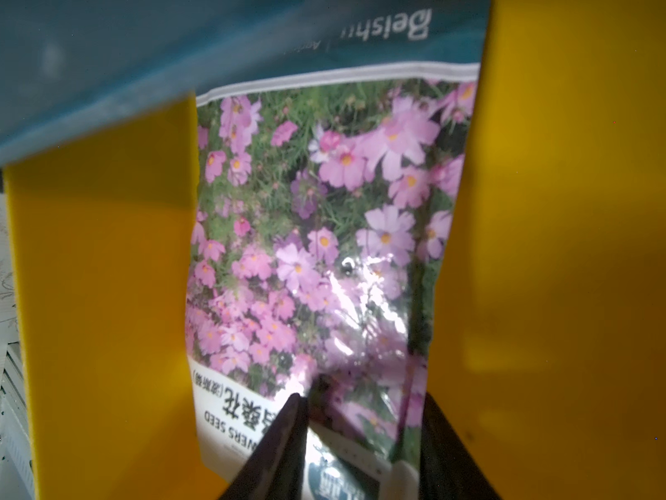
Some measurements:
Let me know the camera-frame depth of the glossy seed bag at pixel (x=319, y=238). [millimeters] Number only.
90

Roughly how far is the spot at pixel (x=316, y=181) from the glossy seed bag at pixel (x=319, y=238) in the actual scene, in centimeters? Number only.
1.6

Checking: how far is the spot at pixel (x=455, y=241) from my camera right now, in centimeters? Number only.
8.1

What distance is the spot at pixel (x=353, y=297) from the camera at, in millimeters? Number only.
85

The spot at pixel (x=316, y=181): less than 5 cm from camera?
Nope

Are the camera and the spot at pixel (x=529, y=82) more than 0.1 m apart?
Nope

